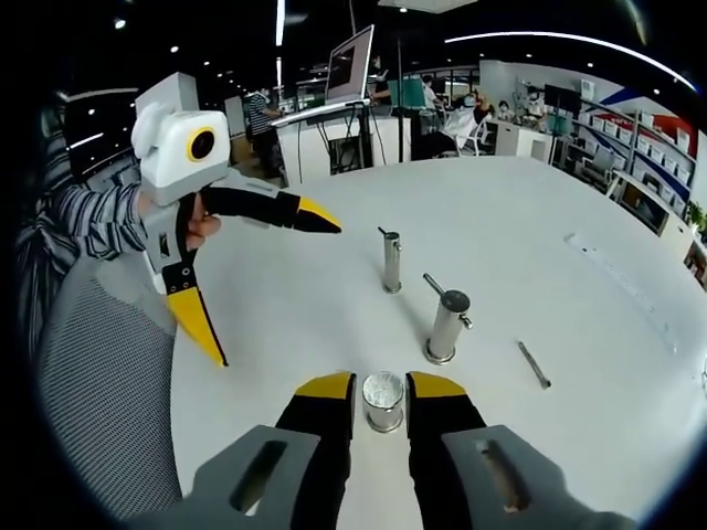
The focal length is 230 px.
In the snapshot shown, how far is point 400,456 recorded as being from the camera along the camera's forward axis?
119mm

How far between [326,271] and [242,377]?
149 mm

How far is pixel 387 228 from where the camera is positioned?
328mm

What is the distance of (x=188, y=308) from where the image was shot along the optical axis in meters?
0.118

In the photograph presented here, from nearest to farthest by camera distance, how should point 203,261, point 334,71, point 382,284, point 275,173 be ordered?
point 382,284
point 203,261
point 334,71
point 275,173

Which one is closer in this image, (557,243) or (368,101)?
(557,243)

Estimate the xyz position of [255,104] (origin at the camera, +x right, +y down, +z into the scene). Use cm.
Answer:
(-144.6, -216.3, 221.1)

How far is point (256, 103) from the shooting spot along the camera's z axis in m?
2.205

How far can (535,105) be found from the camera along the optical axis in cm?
234.6

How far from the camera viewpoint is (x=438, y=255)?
274 millimetres

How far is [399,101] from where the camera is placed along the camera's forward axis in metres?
1.383

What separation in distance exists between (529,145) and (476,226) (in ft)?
11.019

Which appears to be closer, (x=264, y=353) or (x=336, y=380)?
(x=336, y=380)

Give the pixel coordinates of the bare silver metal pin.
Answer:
(383, 407)

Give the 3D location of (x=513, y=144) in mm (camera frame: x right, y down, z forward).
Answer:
(1942, -1696, 2346)

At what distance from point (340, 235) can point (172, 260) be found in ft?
0.743

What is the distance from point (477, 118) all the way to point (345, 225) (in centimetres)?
244.0

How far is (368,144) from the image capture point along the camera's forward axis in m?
0.751
